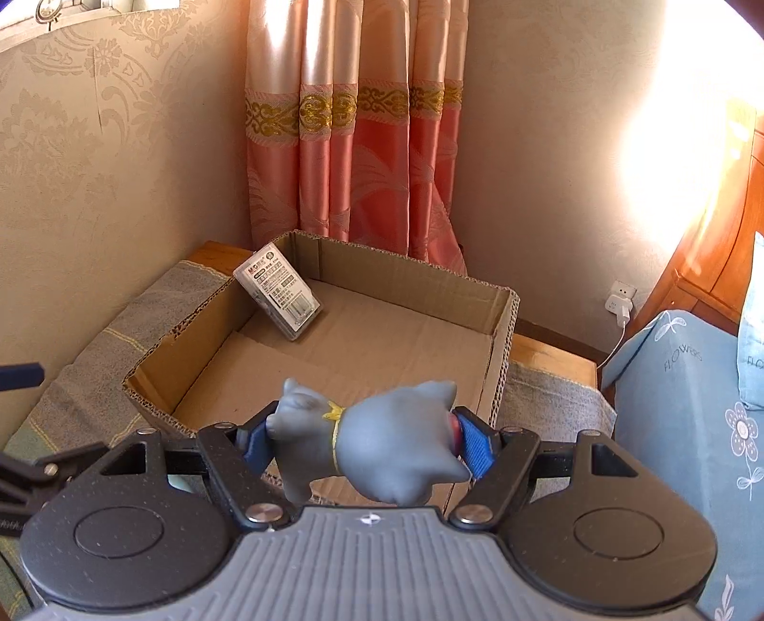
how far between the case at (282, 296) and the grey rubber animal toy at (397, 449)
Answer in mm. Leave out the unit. 258
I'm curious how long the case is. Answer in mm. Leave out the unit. 88
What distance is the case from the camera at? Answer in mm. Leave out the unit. 336
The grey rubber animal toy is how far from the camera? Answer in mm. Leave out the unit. 104
